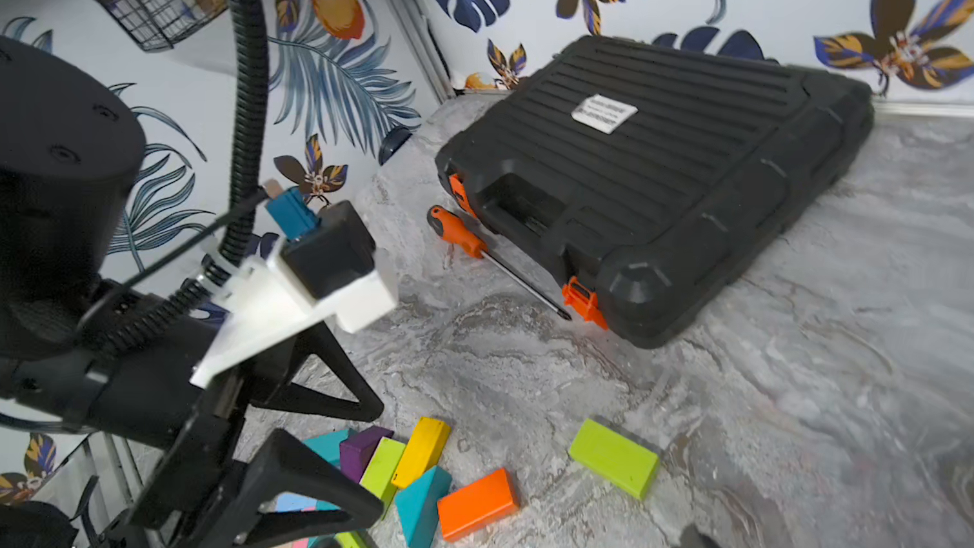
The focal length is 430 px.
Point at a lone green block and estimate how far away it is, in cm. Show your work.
Location: (613, 457)
Edges: (578, 433), (654, 478)
Span in pixels = √((654 − 578)² + (478 − 433)²) = 88 px
True span ≈ 6.2 cm
Depth = focal length × true span ÷ span in pixels = 430 × 6.2 ÷ 88 = 30.3 cm
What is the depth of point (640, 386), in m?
0.356
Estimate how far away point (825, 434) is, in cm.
28.9
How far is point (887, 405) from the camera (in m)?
0.286
